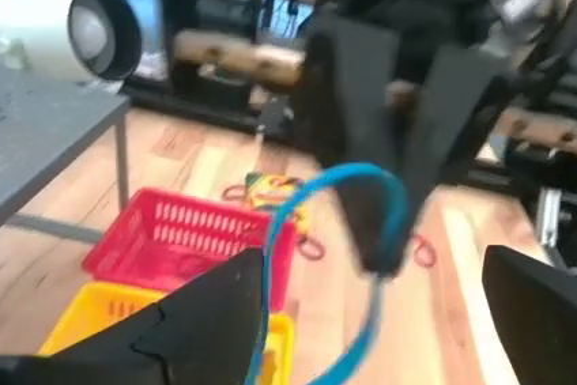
* **in-plane offset from the gripper axis to the yellow basket at pixel (106,302):** 17.9 cm to the left and 12.9 cm down.
* **the red basket at pixel (176,233) left or right of hand:** Left.
* **the red basket at pixel (176,233) distance along gripper axis:** 29.1 cm.
